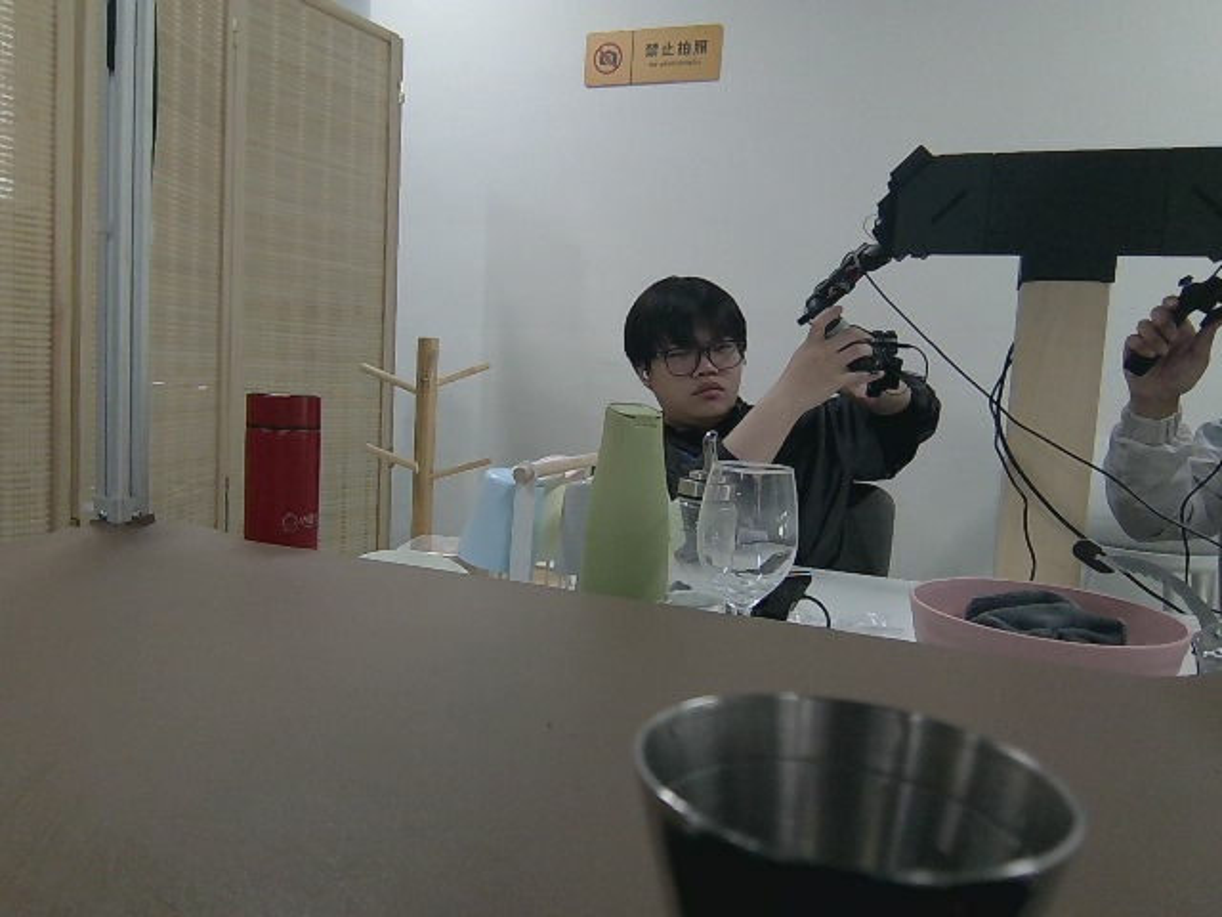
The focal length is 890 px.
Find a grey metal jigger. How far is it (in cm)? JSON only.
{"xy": [795, 803], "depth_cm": 11.7}
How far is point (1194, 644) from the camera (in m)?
0.664
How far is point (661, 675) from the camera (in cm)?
47.2
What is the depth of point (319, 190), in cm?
172.4
